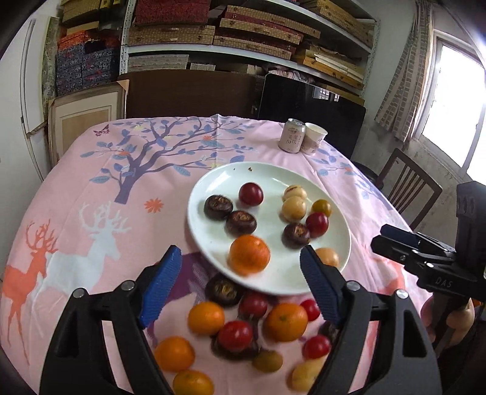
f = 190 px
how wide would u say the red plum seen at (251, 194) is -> Around 3.8 cm.
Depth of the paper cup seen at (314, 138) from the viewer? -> Around 49.4 cm.
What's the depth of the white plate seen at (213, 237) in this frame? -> Around 24.4 cm.
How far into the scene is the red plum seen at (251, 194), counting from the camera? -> Around 28.5 cm.
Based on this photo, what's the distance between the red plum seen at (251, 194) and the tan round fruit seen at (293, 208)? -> Around 7.0 cm.
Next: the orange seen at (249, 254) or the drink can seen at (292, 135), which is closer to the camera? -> The orange.
